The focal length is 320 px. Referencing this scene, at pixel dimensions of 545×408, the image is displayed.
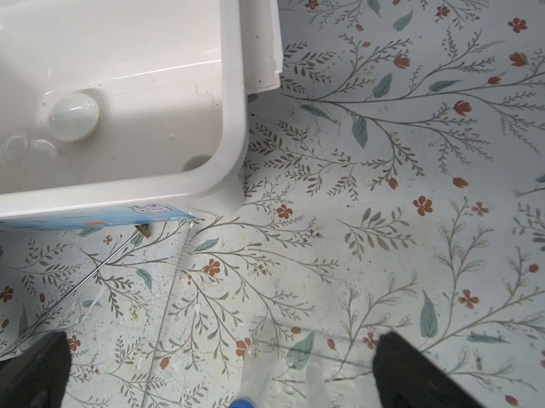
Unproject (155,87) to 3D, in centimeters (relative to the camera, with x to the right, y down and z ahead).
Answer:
(-14.9, -13.7, 36.7)

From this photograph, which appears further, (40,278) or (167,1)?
(40,278)

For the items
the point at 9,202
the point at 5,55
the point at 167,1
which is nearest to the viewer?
the point at 9,202

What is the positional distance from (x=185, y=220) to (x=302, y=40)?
9.52 inches

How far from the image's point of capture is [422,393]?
0.289 ft

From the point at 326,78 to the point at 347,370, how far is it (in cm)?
27.3

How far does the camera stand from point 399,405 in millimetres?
98

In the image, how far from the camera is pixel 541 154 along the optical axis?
0.327 metres

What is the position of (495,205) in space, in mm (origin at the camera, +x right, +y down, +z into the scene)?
(194, -2, 320)

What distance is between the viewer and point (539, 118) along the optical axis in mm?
335

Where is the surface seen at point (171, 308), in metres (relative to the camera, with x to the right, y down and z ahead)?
(-0.104, 0.097, 0.315)

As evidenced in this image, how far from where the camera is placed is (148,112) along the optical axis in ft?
1.187

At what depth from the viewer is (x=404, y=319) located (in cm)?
30.3

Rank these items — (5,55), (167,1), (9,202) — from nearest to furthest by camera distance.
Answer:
(9,202), (167,1), (5,55)

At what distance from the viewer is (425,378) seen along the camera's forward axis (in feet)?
0.288

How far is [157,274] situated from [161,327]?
0.157 feet

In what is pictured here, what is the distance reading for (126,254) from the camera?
12.97 inches

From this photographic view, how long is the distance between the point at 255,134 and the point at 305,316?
181 mm

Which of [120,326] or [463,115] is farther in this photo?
[463,115]

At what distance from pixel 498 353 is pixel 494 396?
0.029m

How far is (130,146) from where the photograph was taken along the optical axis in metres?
0.355

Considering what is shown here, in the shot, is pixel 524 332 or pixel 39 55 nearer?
pixel 524 332

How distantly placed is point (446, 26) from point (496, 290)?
0.838 ft
